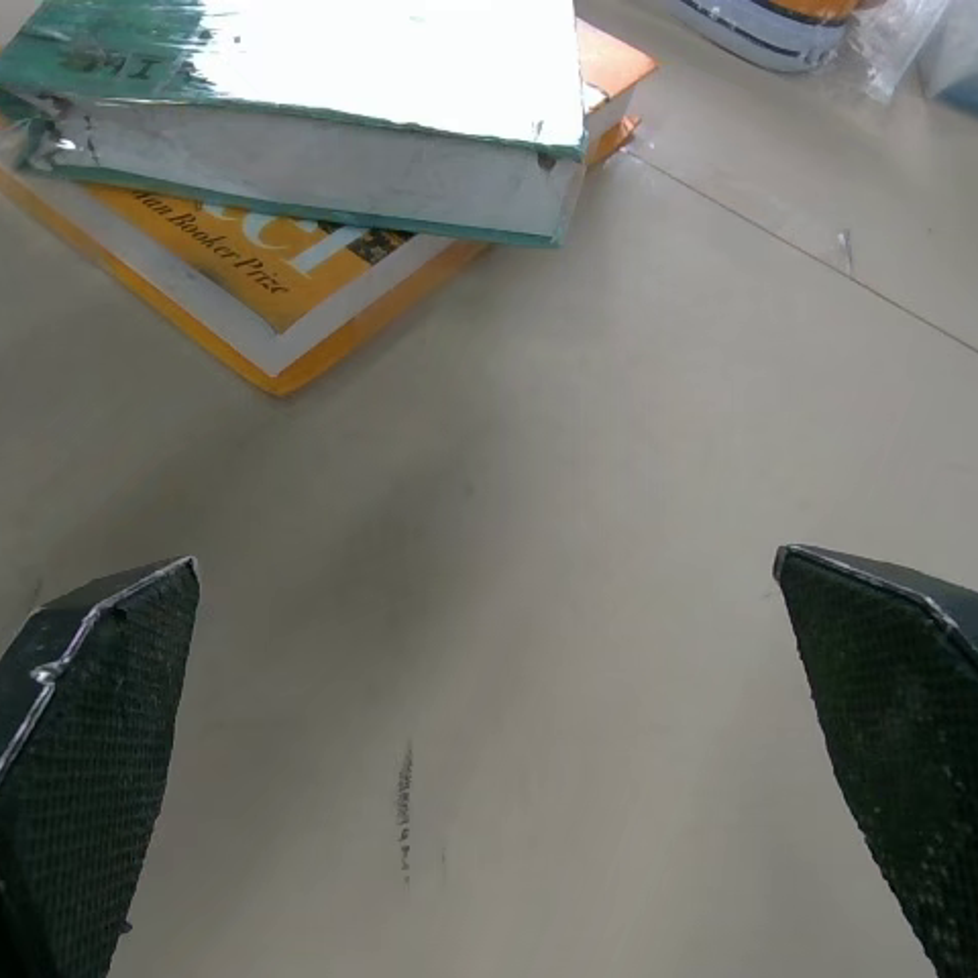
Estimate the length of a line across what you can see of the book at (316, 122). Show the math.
True size: about 15.0 cm
Endpoints: (27, 122), (581, 122)
Size in pixels = 581 - 27 = 554 px
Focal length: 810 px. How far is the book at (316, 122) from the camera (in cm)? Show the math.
Distance = focal length * true size / size in pixels = 810 * 15.0 / 554 = 21.9 cm
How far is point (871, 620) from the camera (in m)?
0.080
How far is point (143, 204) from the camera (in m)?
0.228
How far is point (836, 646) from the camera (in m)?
0.087
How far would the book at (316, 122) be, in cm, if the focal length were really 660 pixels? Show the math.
Distance = focal length * true size / size in pixels = 660 * 15.0 / 554 = 17.9 cm
